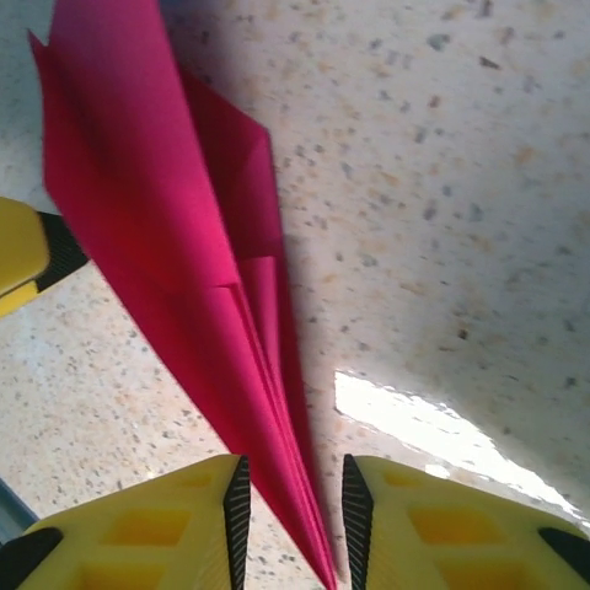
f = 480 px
**Question:** Required end-effector translation to the paper at x=160, y=183?
**Answer:** left by 4.0 centimetres; up by 4.0 centimetres; forward by 7.6 centimetres

